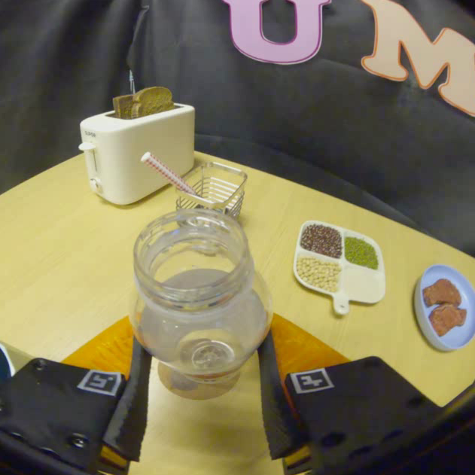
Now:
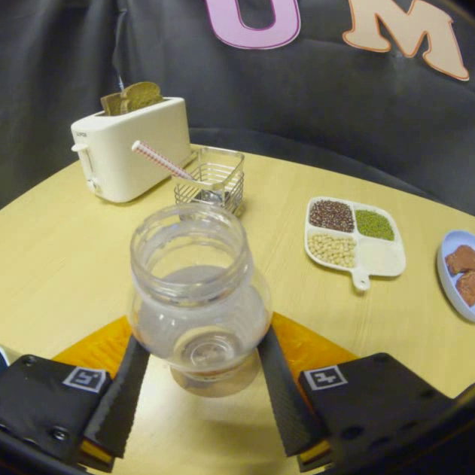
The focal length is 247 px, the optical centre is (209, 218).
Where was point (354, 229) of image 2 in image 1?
[342, 255]
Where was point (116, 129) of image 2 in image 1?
[125, 132]
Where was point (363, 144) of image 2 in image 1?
[362, 168]
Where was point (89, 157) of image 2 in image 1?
[94, 157]
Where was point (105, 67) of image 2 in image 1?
[119, 62]
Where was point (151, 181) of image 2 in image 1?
[153, 186]
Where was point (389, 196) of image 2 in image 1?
[379, 225]
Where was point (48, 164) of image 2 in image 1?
[51, 155]
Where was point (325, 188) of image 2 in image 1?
[319, 212]
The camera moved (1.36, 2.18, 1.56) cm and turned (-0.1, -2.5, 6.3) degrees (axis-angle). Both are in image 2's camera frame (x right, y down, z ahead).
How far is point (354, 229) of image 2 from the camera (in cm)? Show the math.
Same point in image 1: (342, 255)
Lens distortion: too large to triangulate
Depth by eye ~ 30.1 cm
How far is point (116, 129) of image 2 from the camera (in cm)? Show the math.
Same point in image 1: (125, 132)
Lens distortion: too large to triangulate
Depth by eye ~ 34.9 cm
